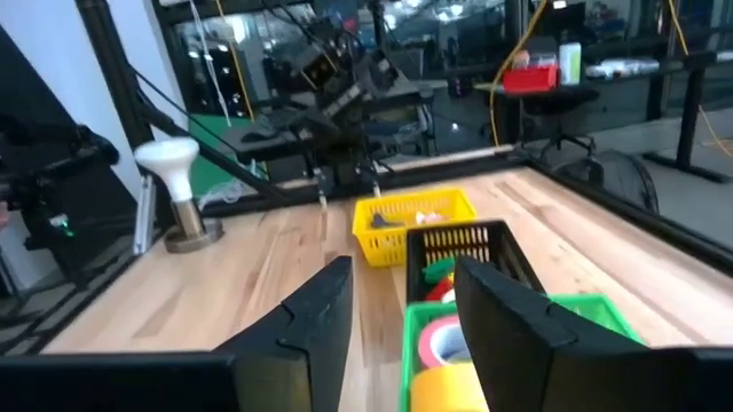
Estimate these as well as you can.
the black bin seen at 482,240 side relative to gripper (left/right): right
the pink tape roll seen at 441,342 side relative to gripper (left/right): right
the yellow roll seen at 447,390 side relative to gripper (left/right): right
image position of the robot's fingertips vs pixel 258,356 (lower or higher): higher
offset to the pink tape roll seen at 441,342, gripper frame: right by 0.039 m, down by 0.131 m, forward by 0.122 m
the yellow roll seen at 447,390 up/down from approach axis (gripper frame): down by 0.103 m
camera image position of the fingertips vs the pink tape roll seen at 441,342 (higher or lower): higher
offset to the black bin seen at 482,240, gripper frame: right by 0.117 m, down by 0.133 m, forward by 0.295 m
